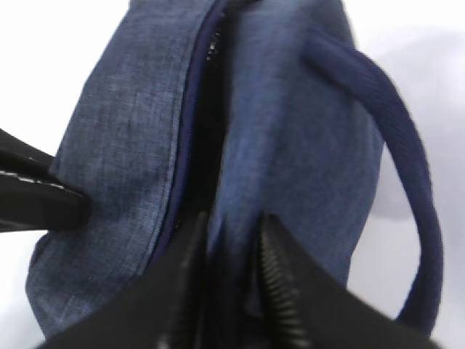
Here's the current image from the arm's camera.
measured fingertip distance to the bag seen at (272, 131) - 1.5 inches
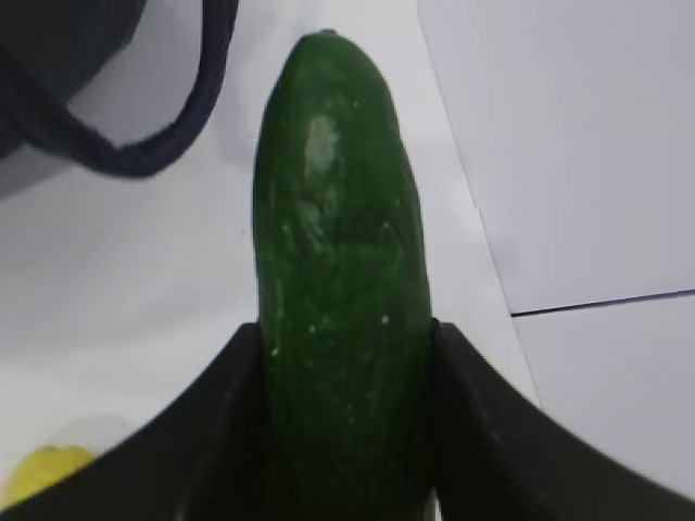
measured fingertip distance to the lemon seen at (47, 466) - 6.7 inches
